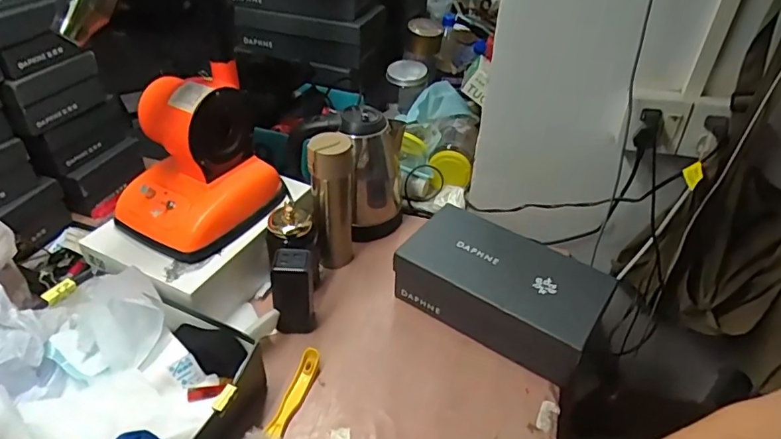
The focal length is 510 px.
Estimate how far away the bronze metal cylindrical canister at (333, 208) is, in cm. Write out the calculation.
Opposite edges: (330, 131), (330, 268)
True span ≈ 22.9 cm
Span in pixels = 268 - 131 = 137 px
Depth = focal length · true span / span in pixels = 510 · 22.9 / 137 = 85.2 cm
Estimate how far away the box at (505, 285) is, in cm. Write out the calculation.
Opposite edges: (400, 246), (589, 336)
True span ≈ 32.8 cm
Span in pixels = √((589 - 400)² + (336 - 246)²) = 209 px
Depth = focal length · true span / span in pixels = 510 · 32.8 / 209 = 80.0 cm
